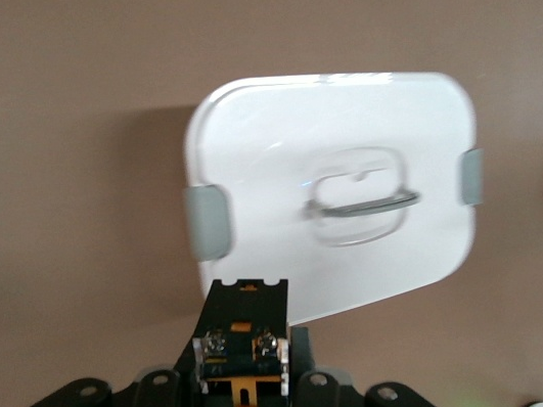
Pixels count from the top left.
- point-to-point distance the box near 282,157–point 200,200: 3.3 in
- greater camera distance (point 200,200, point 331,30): point 331,30
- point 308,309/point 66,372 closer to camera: point 308,309
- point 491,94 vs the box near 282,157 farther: point 491,94
